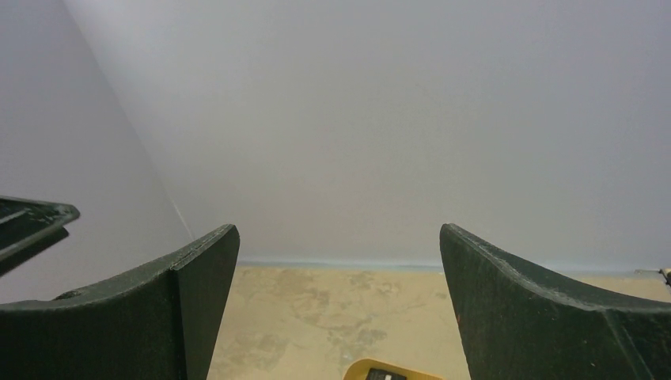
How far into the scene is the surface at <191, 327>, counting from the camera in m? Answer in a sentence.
I'd estimate 0.103 m.
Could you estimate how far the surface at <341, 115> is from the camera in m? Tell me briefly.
Approximately 0.711 m.
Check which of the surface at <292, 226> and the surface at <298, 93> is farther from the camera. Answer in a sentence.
The surface at <292, 226> is more distant.
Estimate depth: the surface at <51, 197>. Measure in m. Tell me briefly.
Maybe 0.730 m.
